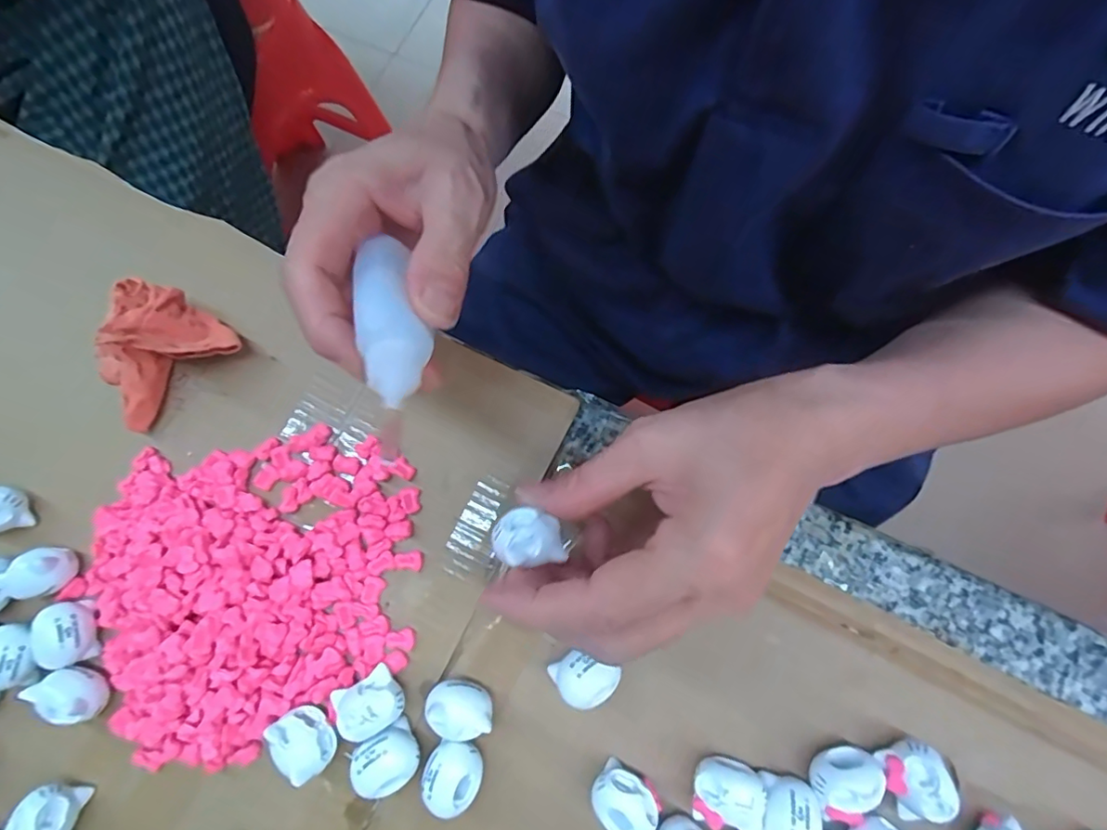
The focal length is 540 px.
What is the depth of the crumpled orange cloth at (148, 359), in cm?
25.6
